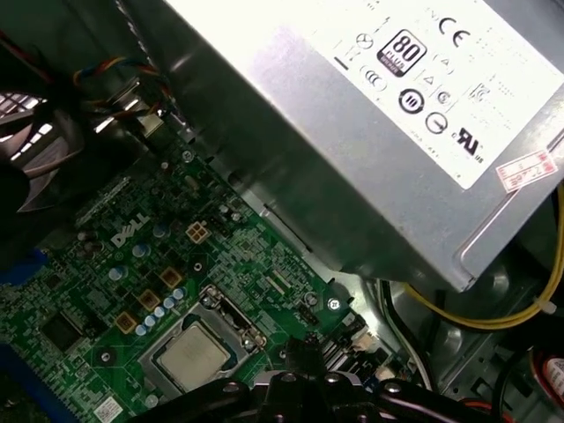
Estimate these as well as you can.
I'd like the distance from the camera to the spot at pixel 307,37. Answer in inches.

3.5

Depth of the spot at pixel 337,267 from the viewer (inches)?

8.0

Distance of the spot at pixel 446,315 from the lens (inches)?

7.2

How far from the camera would you say the spot at pixel 186,64 is (inches)?

4.6

Do you think the spot at pixel 12,129 or the spot at pixel 463,331 is closer to the camera?

spot at pixel 12,129

camera to the spot at pixel 85,358 distance pls
Answer in inches.

8.1

